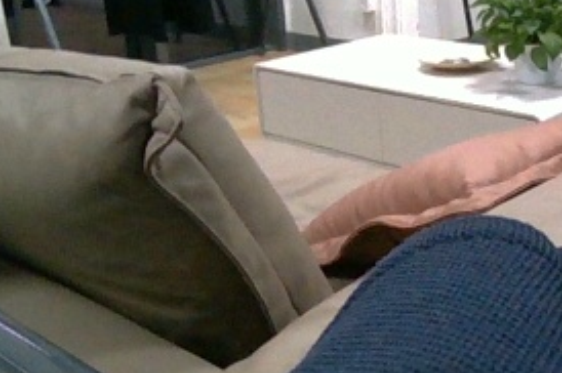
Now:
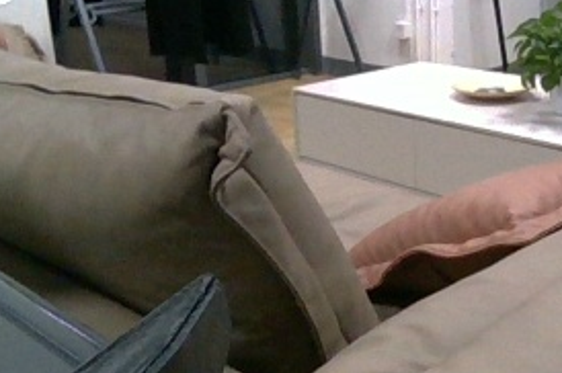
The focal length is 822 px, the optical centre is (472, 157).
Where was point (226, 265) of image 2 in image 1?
[167, 241]
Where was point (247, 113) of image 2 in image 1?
[180, 85]
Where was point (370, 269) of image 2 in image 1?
[329, 243]
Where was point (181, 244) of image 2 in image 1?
[118, 222]
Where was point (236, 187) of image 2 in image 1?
[172, 160]
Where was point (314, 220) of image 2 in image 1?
[259, 193]
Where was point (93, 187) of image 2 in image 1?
[24, 166]
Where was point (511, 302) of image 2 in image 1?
hidden
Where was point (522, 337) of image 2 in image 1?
hidden
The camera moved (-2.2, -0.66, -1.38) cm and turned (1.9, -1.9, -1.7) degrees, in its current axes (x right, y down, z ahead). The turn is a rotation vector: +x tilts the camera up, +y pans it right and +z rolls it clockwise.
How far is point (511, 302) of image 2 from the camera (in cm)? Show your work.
Match in image 1: hidden, so can't triangulate
Estimated depth ≈ 68.0 cm
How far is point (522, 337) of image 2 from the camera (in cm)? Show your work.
Match in image 1: hidden, so can't triangulate
Estimated depth ≈ 59.0 cm
